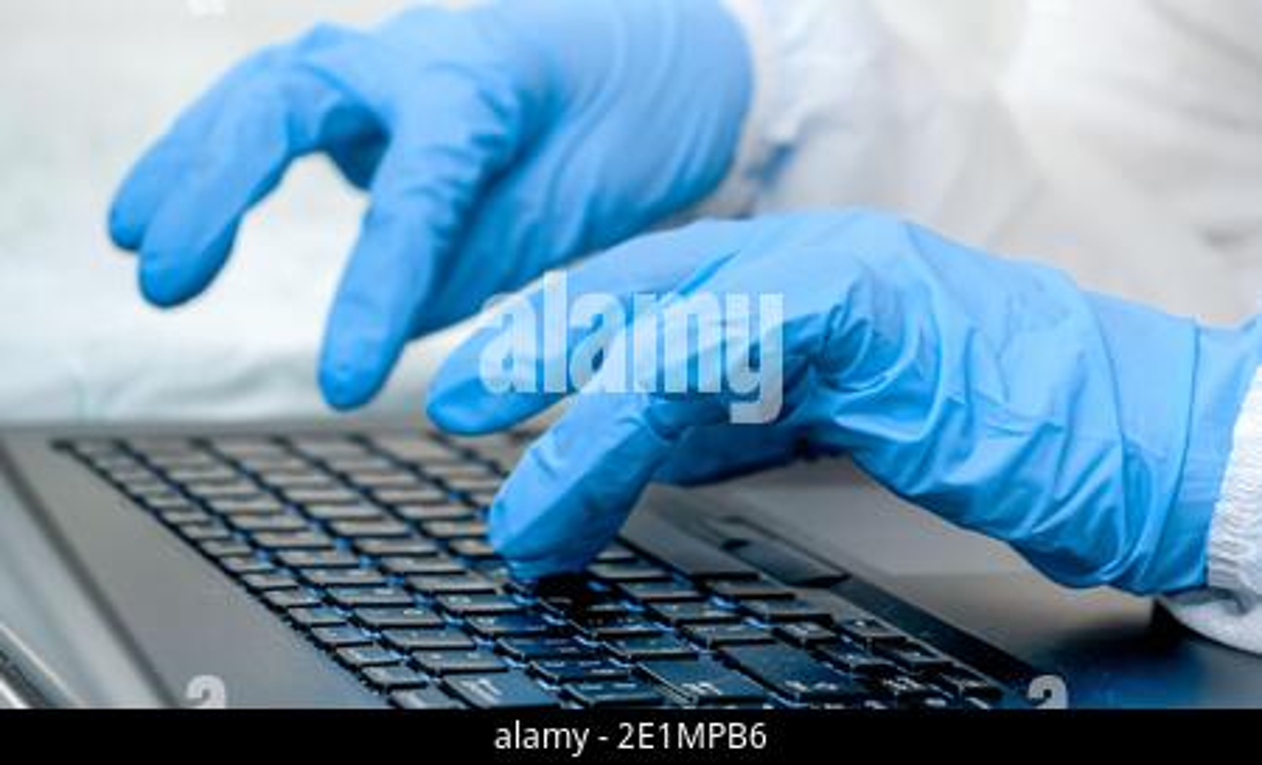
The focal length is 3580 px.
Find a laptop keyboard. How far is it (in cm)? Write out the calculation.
Location: (475, 620)
Edge pixels: (63, 444), (988, 704)
Span in the image = √((988 − 63)² + (704 − 444)²) = 961 px
Real span ≈ 22.3 cm
Depth = focal length × real span ÷ span in the image = 3580 × 22.3 ÷ 961 = 83.1 cm
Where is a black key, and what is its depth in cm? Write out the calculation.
Location: (795, 673)
Edge pixels: (724, 648), (862, 696)
Span in the image = √((862 − 724)² + (696 − 648)²) = 146 px
Real span ≈ 3.2 cm
Depth = focal length × real span ÷ span in the image = 3580 × 3.2 ÷ 146 = 78.5 cm
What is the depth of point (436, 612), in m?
0.818
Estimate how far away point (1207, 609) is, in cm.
83.6
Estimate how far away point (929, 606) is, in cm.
84.2
